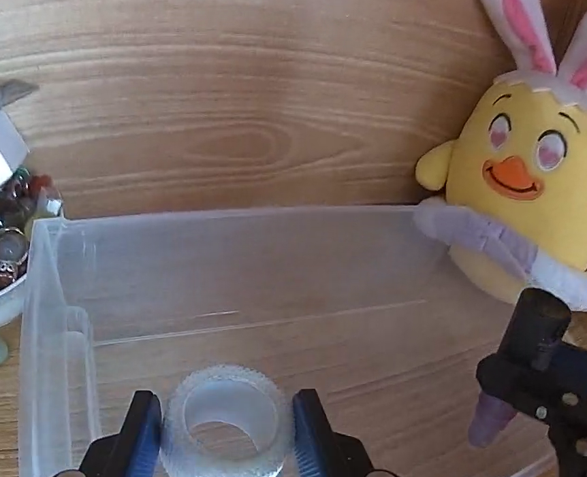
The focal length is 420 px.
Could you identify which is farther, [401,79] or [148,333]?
[401,79]

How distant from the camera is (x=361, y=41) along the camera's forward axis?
0.267 meters

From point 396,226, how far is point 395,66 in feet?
0.430

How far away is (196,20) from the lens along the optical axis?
216 mm

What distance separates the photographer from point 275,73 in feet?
0.852

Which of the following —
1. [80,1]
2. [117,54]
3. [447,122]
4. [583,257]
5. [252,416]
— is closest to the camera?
[252,416]

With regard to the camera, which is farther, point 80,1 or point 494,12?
point 494,12

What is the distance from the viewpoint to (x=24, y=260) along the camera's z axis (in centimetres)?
17.0

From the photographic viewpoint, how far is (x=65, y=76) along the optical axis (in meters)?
0.202

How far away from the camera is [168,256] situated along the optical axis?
19.6cm

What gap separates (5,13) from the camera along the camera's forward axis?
162 millimetres

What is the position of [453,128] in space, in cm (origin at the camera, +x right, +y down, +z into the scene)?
(14.7, -10.2, 35.2)

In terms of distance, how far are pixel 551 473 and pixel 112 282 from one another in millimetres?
293

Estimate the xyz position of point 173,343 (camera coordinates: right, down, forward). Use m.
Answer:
(-0.065, 0.057, 0.217)

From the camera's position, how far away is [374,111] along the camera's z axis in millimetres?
310

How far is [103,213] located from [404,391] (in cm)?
22.5

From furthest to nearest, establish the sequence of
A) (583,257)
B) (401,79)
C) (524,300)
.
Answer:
(401,79) > (583,257) > (524,300)

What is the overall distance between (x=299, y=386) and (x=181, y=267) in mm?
88

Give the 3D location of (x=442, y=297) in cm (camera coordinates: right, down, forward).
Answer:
(11.2, 4.0, 29.6)

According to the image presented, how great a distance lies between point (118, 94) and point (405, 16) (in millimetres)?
202

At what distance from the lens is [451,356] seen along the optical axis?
0.847 feet

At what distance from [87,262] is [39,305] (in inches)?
2.01

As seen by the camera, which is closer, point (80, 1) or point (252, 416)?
point (252, 416)
